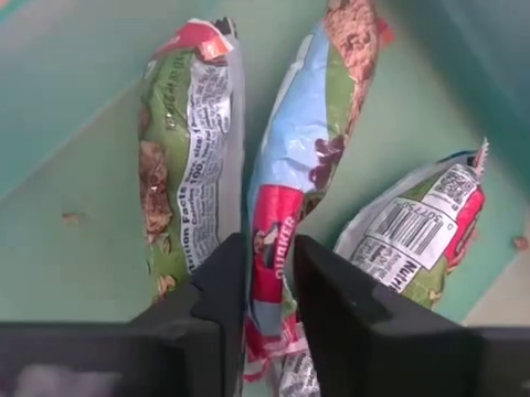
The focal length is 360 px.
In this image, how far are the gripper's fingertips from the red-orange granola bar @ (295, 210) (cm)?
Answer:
2.1 cm
